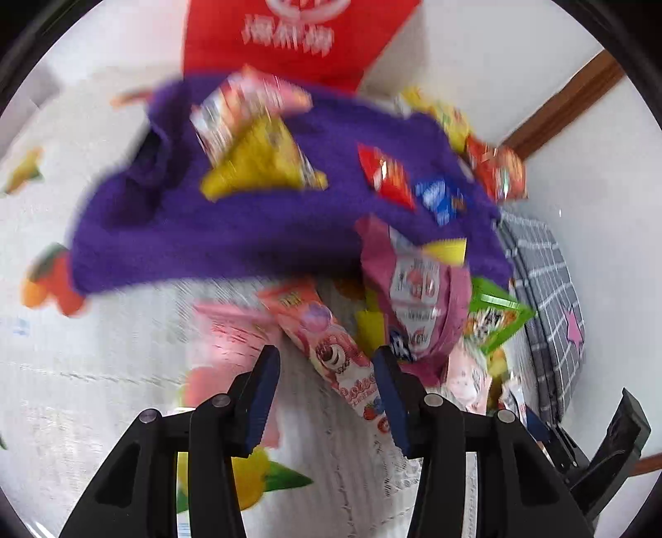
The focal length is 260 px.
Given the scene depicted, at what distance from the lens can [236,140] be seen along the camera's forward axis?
151 mm

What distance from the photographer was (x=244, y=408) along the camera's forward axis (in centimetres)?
7.2

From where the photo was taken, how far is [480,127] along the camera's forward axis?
1.419 ft

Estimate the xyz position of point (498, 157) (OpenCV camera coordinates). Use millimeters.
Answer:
(281, -213, 305)

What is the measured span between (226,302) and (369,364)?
9.0cm

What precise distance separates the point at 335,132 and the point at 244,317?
0.212 metres

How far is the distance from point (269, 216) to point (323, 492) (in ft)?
0.607

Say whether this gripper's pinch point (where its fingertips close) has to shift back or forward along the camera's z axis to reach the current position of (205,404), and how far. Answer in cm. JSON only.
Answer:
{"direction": "back", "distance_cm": 6.0}

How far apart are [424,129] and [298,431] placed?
353 mm

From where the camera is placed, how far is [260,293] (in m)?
0.149

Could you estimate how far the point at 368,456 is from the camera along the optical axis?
136 mm

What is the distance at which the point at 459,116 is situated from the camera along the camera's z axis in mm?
332

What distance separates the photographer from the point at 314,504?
0.366 feet

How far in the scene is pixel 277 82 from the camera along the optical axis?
15.5cm

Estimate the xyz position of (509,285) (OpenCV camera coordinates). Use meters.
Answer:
(0.234, -0.003, 0.264)

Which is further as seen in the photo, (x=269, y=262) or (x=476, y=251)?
(x=476, y=251)

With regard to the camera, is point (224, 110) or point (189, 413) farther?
point (224, 110)

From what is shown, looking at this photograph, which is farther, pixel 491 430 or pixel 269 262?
pixel 269 262

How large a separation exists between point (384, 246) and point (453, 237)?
6.08 inches

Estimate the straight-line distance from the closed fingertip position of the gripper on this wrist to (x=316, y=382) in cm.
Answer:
2.8

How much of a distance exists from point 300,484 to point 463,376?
5.29 inches

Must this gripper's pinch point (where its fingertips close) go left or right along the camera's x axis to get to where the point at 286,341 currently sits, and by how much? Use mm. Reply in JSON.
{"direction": "left", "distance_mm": 24}

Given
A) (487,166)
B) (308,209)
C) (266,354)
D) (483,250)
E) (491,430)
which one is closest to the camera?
(491,430)

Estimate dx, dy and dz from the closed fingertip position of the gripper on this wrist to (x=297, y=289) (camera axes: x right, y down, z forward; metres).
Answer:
(-0.017, -0.033, 0.017)

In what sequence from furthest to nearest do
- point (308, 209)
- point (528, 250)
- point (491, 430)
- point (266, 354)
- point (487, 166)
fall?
point (487, 166), point (528, 250), point (308, 209), point (266, 354), point (491, 430)

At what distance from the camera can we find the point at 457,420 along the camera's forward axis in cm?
6.2

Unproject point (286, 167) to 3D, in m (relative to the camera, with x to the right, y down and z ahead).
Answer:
(-0.027, -0.080, 0.156)
